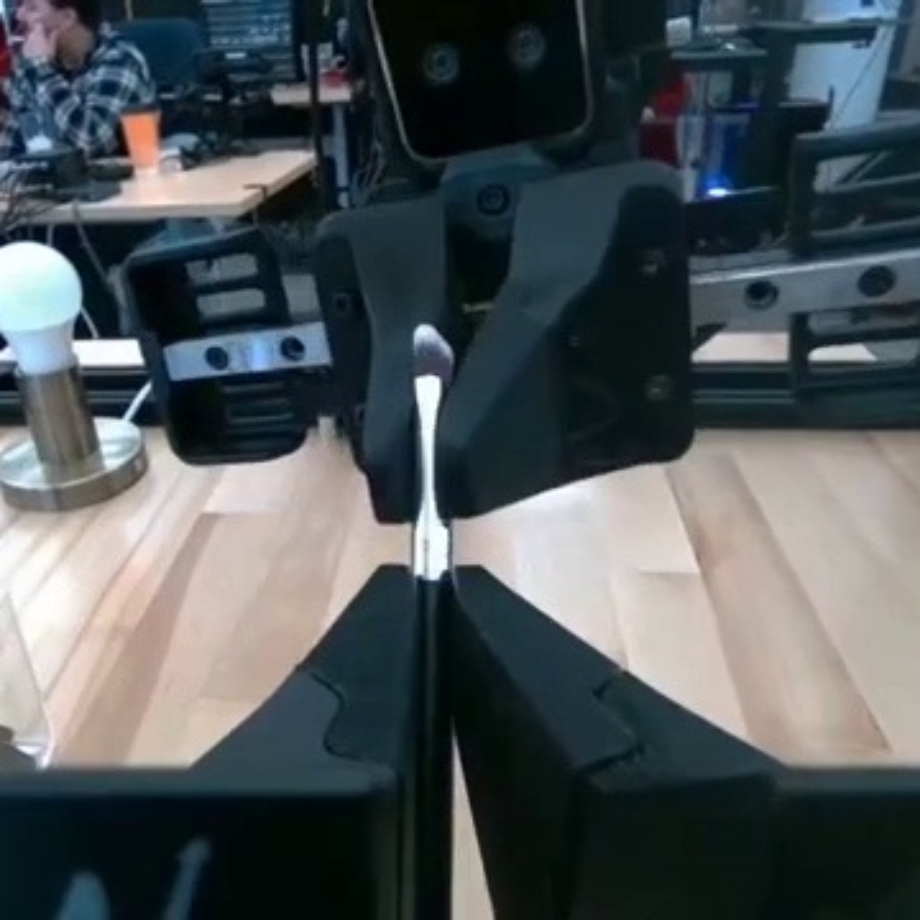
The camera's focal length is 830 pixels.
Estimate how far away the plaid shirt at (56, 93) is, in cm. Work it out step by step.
True size: about 41.5 cm
Edges: (3, 96), (154, 89)
Size in the image = sqrt((154 - 3)^2 + (96 - 89)^2) = 151 px
Depth = focal length * true size / size in the image = 830 * 41.5 / 151 = 228.1 cm
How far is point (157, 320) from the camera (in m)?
0.207
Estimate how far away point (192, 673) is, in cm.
37.1
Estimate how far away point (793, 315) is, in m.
0.172
